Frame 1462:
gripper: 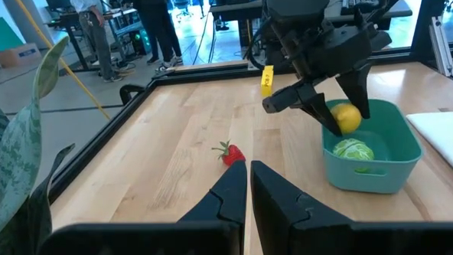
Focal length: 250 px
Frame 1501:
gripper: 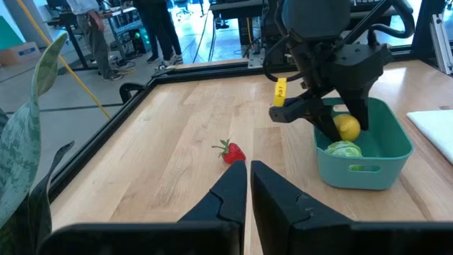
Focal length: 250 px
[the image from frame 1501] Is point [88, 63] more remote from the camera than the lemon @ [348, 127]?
yes
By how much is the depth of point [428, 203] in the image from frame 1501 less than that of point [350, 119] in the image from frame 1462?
2.1 inches
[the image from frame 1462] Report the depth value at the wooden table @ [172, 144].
approx. 18.2 inches
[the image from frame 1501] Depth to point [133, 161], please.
approx. 16.8 inches
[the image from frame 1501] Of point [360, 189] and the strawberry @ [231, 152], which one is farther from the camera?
the strawberry @ [231, 152]
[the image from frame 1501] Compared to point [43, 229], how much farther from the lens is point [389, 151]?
approx. 7.3 inches
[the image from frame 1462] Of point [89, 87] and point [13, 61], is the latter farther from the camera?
yes
